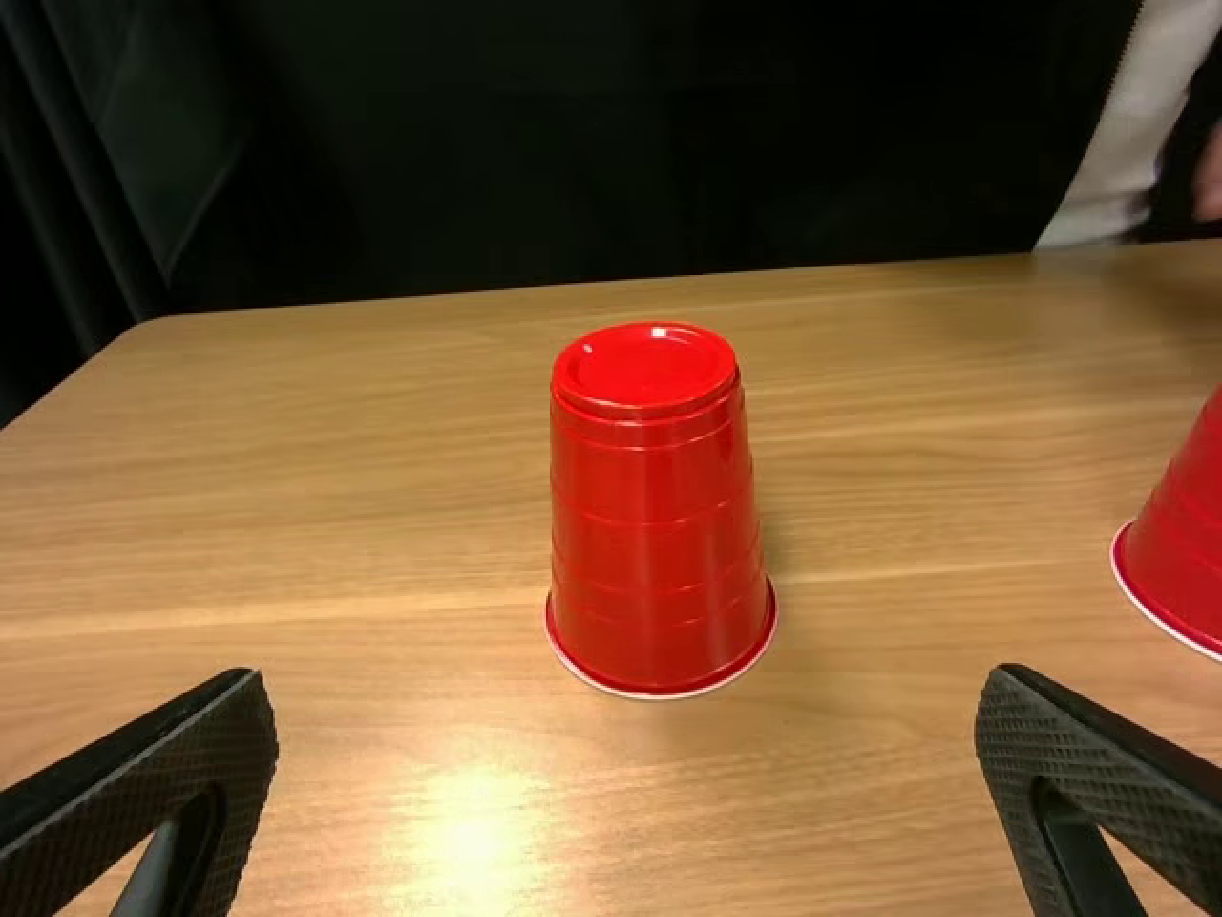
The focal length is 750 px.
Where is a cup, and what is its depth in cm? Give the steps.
Location: (659, 602)
Endpoints: (661, 321), (661, 696)
Size in pixels = 696 - 321 = 375 px
Physical size ≈ 13.5 cm
Depth = focal length × physical size / size in pixels = 750 × 13.5 / 375 = 27.0 cm
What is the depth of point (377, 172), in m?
0.626
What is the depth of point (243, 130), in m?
0.612
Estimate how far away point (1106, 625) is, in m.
0.284
